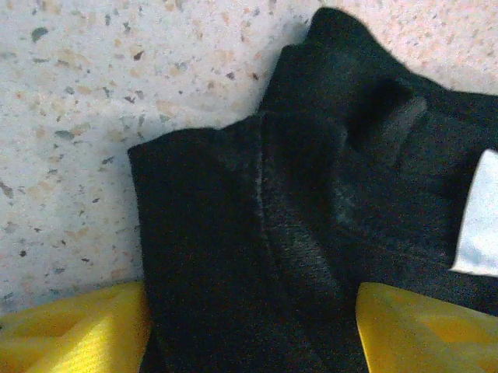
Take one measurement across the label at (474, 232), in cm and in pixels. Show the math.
Real size ≈ 4.0 cm
Edges: (474, 172), (474, 274)
Apparent size = 274 - 172 = 102 px
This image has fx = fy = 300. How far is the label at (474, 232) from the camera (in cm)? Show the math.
Distance from the camera = focal length * real size / apparent size = 300 * 4.0 / 102 = 11.8 cm
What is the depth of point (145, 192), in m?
0.08
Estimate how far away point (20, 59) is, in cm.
7.5
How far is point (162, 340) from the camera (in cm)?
8.3
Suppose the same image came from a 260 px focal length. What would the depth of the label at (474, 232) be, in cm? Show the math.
Distance from the camera = focal length * real size / apparent size = 260 * 4.0 / 102 = 10.2 cm
